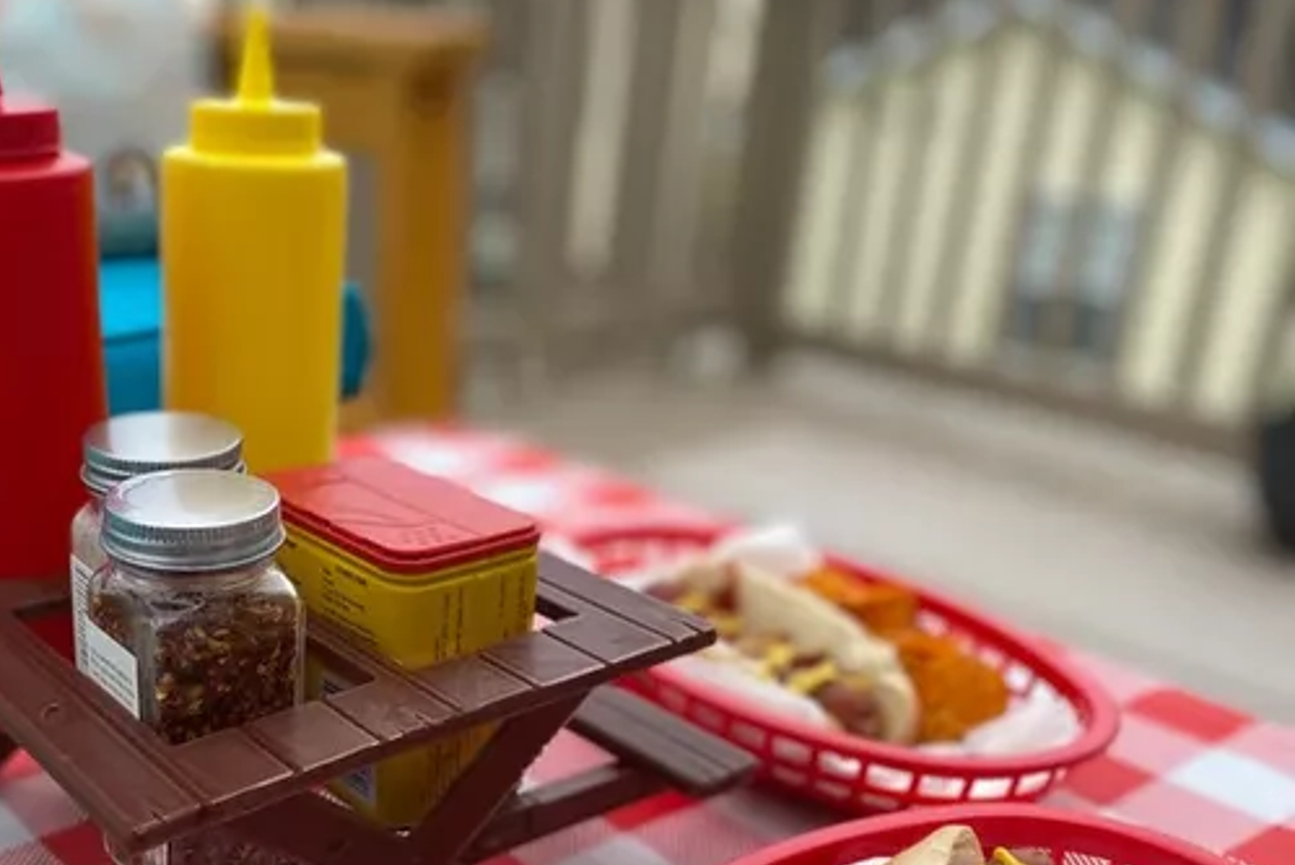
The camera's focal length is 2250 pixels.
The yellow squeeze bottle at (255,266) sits 664 mm from the camera.
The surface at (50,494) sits 656 mm from the camera.
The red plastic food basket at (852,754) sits 684 mm from the camera.
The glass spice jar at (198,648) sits 565 mm from the camera.
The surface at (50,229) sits 622 mm from the camera.
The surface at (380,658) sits 595 mm from the camera.
